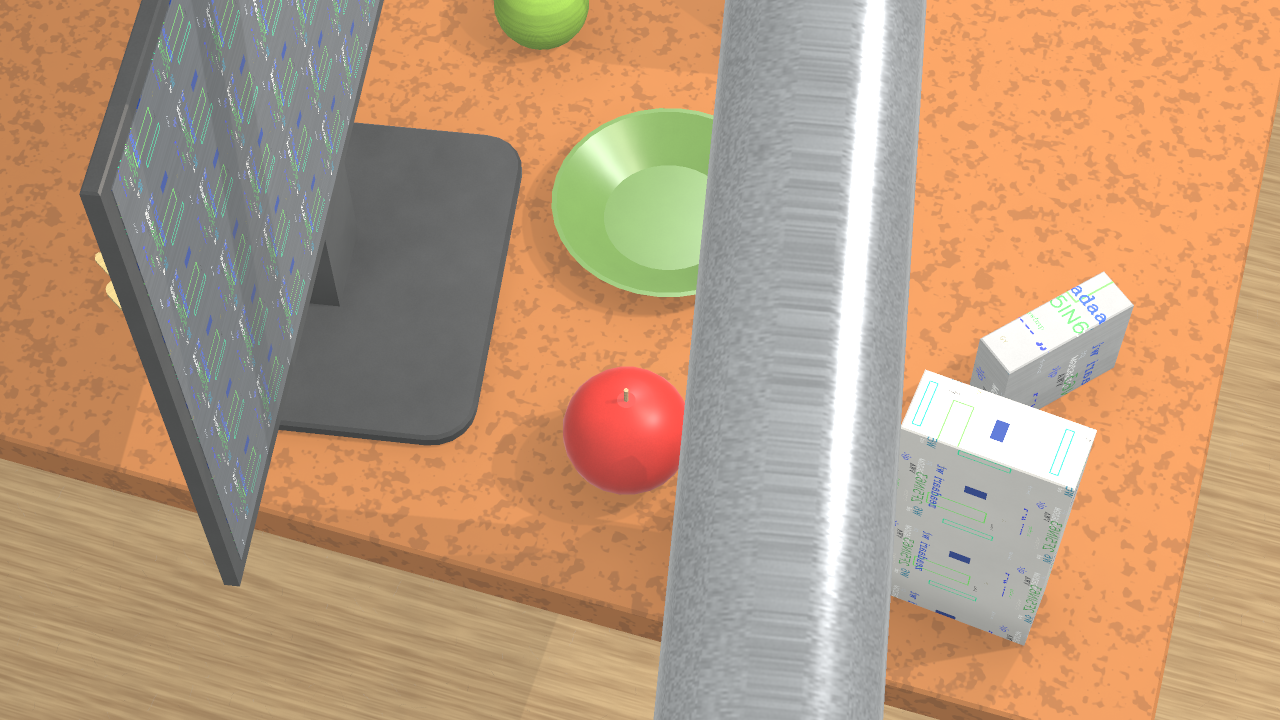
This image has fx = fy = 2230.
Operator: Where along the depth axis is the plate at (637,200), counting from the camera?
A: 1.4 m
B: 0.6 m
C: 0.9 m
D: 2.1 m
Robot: A: 1.4 m
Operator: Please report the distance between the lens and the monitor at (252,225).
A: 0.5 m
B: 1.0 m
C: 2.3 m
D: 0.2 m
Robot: B: 1.0 m
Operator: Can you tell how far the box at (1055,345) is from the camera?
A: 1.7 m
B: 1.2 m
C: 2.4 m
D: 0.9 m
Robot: B: 1.2 m
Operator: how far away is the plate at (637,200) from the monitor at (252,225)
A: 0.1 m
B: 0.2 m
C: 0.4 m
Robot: C: 0.4 m
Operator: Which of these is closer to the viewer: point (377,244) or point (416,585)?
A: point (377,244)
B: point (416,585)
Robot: A: point (377,244)
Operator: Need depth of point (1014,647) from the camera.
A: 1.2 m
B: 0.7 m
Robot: A: 1.2 m
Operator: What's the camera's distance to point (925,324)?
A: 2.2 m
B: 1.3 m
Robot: B: 1.3 m
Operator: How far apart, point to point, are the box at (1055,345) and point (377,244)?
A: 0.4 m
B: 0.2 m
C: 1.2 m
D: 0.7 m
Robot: A: 0.4 m
